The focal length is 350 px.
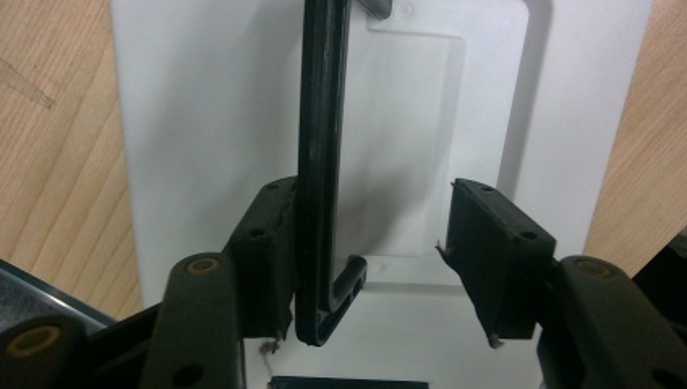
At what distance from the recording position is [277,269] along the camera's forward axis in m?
0.08

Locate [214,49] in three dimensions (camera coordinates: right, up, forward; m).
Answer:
(-0.046, 0.052, 0.126)

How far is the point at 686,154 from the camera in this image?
152mm

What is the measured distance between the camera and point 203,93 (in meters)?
0.13

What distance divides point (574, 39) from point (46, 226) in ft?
0.76

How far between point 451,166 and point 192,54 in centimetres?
10.5

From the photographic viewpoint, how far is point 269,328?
0.254ft

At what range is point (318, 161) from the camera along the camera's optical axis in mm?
80

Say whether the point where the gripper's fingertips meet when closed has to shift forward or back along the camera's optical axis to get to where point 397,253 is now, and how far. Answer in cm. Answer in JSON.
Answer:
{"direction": "forward", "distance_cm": 3.1}

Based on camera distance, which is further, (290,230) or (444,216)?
(444,216)

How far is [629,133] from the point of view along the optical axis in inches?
5.86

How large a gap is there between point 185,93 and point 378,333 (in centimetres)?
12.5

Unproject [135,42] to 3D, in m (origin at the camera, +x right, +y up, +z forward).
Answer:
(-0.075, 0.054, 0.125)

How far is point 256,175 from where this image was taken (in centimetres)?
12.9

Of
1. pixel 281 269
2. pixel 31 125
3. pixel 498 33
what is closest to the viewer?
pixel 281 269

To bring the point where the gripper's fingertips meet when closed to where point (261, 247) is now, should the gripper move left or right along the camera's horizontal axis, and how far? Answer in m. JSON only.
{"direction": "left", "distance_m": 0.026}

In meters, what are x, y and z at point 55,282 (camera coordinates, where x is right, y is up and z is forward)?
(-0.139, -0.043, 0.169)

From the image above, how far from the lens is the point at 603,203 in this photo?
0.515ft

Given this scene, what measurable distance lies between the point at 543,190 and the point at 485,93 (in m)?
0.04

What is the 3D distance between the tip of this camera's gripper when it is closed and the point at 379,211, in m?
0.03

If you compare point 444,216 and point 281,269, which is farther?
point 444,216

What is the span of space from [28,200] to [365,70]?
6.29 inches

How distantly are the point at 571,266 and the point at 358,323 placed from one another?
0.332ft

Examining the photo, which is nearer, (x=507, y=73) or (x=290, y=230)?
(x=290, y=230)

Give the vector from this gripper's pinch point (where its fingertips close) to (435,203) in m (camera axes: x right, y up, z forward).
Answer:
(0.027, 0.004, 0.027)

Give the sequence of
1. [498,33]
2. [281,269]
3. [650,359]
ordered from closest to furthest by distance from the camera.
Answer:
[650,359]
[281,269]
[498,33]

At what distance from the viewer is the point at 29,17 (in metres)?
0.14
